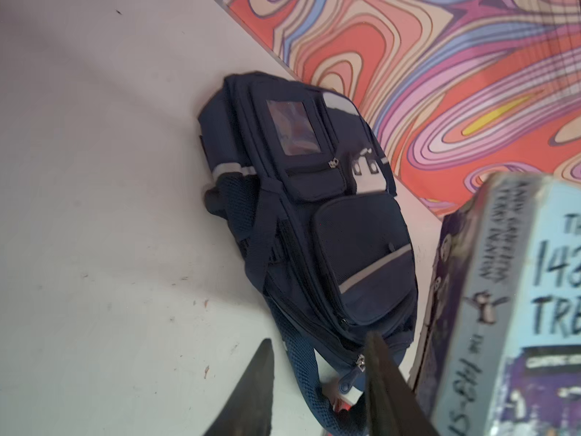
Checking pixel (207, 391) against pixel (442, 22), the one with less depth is pixel (207, 391).
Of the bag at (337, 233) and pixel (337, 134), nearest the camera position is the bag at (337, 233).
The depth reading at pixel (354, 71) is 19.1 in.
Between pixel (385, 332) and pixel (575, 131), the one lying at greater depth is pixel (575, 131).
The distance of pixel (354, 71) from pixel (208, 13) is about 10.9 in.
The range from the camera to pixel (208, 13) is 15.3 in.
